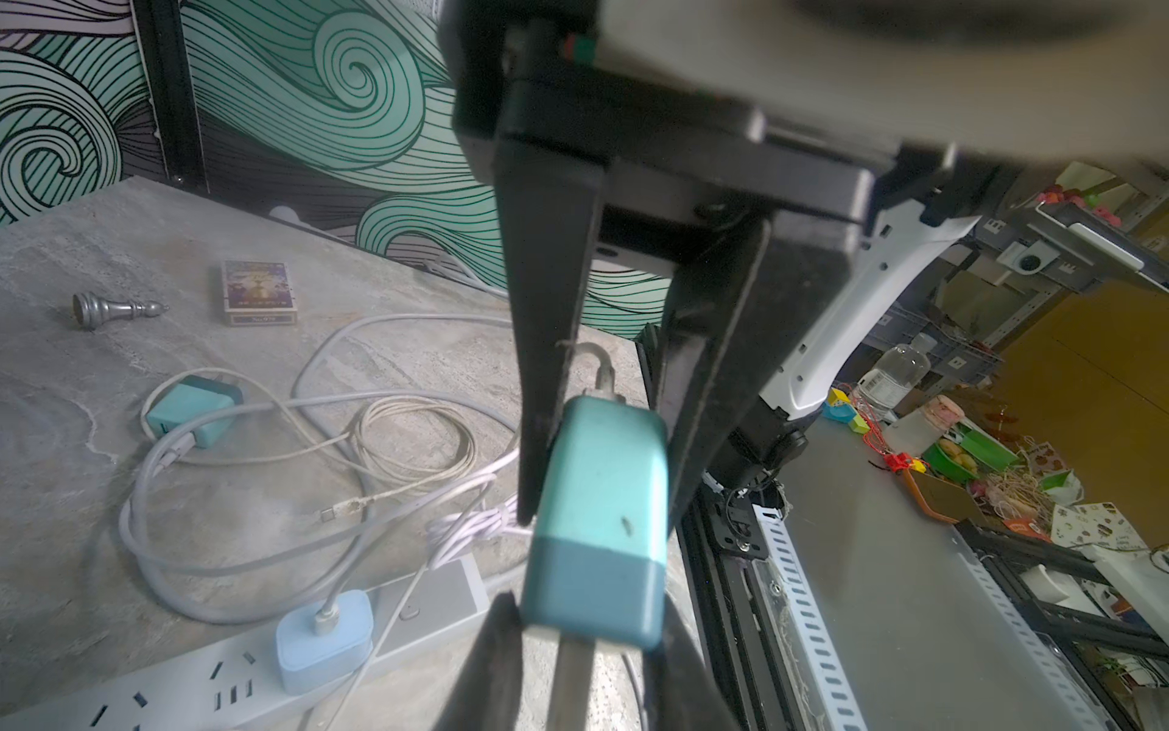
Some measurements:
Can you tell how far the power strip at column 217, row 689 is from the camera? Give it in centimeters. 21.7 cm
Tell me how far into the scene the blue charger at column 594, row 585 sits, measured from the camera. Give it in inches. 3.2 in
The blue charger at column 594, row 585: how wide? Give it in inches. 1.1 in
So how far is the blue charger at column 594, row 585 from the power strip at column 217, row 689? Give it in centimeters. 26.5 cm
